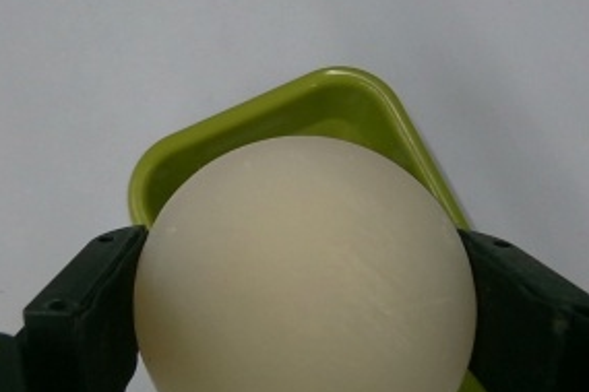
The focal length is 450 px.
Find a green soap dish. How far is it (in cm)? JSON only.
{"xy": [337, 104], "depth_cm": 15.1}
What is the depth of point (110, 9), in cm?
19.8
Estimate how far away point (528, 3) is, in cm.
18.0
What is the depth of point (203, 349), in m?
0.075
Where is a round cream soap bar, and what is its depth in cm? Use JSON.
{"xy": [304, 310], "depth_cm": 7.2}
